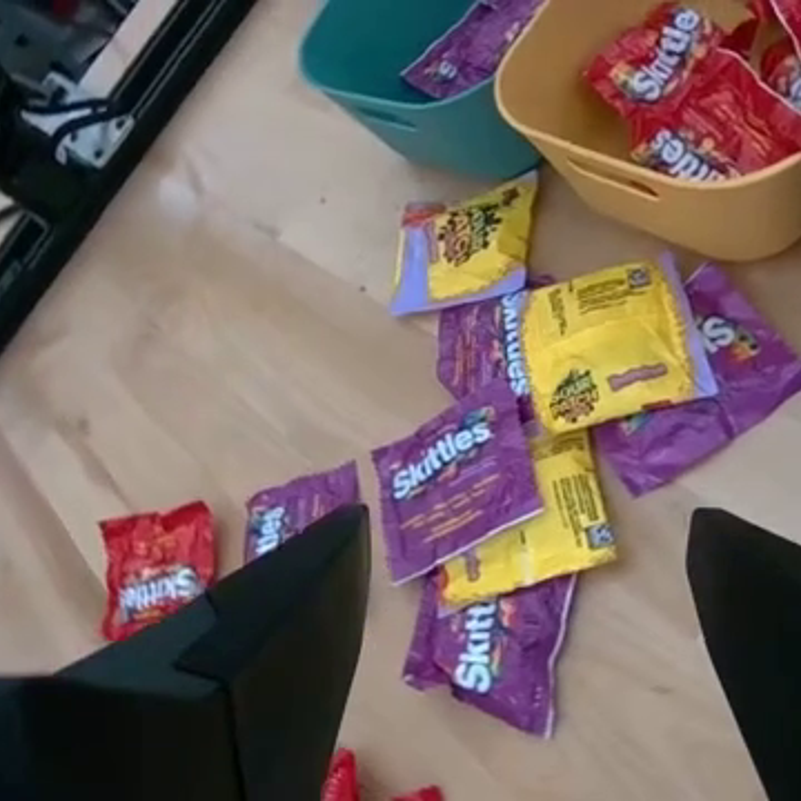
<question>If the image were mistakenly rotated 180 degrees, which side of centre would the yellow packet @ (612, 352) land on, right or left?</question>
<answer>left</answer>
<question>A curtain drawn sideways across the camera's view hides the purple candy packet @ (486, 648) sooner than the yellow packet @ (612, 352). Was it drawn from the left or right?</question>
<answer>left</answer>
